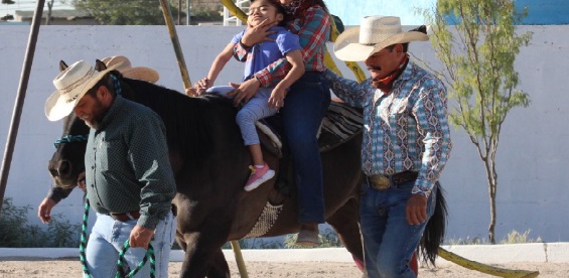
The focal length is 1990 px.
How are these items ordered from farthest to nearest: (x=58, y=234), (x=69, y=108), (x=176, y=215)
(x=58, y=234)
(x=176, y=215)
(x=69, y=108)

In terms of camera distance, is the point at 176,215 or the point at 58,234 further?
the point at 58,234

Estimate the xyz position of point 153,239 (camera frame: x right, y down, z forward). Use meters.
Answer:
(-0.57, 0.44, 8.66)

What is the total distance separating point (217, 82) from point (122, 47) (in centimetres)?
114

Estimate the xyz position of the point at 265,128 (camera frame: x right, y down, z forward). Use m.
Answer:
(-0.11, -0.06, 11.17)

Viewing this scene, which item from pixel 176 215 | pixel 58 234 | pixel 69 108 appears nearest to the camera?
pixel 69 108

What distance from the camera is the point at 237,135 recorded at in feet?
36.1

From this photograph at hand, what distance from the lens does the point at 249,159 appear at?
1094cm

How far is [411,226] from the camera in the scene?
930cm

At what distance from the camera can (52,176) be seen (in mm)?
9441

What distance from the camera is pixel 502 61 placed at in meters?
20.9

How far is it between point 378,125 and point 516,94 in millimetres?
11670

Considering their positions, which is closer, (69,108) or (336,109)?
(69,108)

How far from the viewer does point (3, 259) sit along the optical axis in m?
20.1

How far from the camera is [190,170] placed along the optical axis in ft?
34.7

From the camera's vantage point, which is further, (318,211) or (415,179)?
(318,211)

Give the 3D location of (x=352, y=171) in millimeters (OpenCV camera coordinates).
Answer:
(417, 199, 12158)

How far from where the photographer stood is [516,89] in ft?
73.3

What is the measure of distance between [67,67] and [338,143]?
306 cm

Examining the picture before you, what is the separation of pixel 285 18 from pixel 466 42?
10.2 m

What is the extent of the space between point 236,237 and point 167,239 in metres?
2.35

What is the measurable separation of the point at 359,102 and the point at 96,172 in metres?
2.60

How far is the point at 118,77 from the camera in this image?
971 cm
